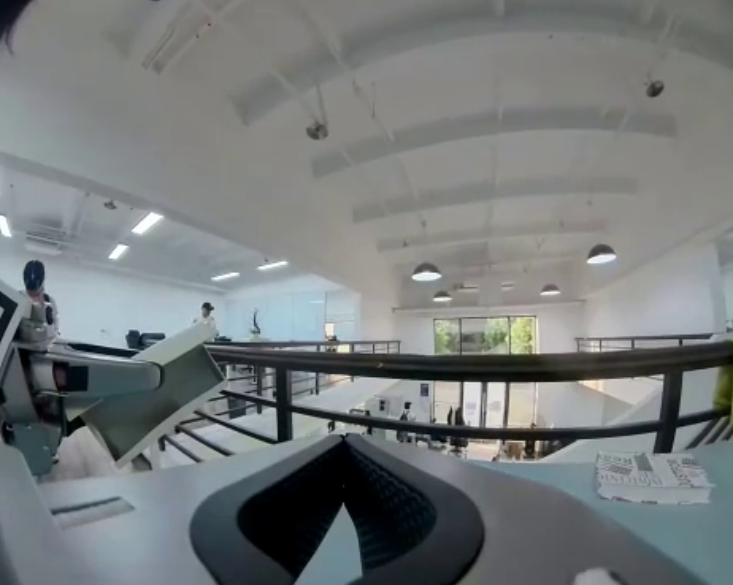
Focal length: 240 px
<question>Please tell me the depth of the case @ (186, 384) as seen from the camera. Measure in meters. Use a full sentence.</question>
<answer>The depth at the case @ (186, 384) is 0.19 m.</answer>
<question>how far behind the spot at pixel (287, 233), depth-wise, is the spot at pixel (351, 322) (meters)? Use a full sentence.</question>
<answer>Relative to the spot at pixel (287, 233), the spot at pixel (351, 322) is further back by 2.08 m.</answer>
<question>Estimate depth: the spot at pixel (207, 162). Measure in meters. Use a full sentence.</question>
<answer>Seen from the camera, the spot at pixel (207, 162) lies at a depth of 2.05 m.</answer>
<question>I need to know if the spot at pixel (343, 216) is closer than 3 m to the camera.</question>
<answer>no</answer>
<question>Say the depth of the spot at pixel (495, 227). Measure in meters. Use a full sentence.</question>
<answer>The depth at the spot at pixel (495, 227) is 4.81 m.</answer>
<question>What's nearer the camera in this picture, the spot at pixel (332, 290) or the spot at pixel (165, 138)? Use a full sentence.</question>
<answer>From the camera's viewpoint, the closer of the spot at pixel (332, 290) and the spot at pixel (165, 138) is the spot at pixel (165, 138).</answer>
